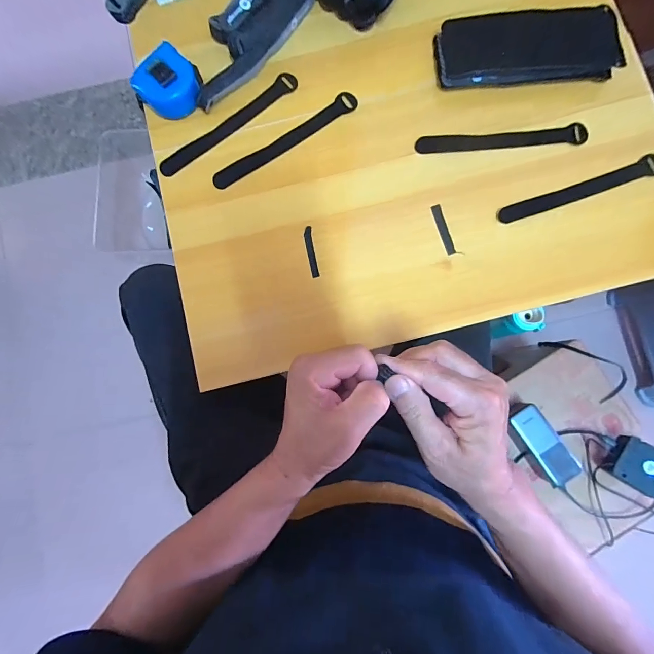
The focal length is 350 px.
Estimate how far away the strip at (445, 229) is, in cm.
41.2
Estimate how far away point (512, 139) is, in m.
0.42
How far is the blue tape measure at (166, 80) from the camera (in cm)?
42.3
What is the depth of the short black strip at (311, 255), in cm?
41.3
